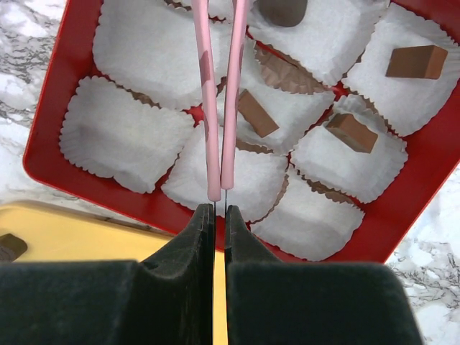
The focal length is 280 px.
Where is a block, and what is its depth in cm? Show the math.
Location: (422, 62)
Opposite edges: (416, 78), (417, 47)
Span in pixels = √((417 − 416)² + (78 − 47)²) = 31 px
Physical span ≈ 2.1 cm
Depth = focal length × physical span / span in pixels = 280 × 2.1 / 31 = 19.0 cm
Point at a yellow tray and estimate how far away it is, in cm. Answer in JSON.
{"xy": [58, 235], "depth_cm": 24.3}
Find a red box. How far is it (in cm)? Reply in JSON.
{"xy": [433, 146], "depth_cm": 20.5}
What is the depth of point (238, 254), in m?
0.08
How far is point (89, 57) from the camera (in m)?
0.19
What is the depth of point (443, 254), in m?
0.28
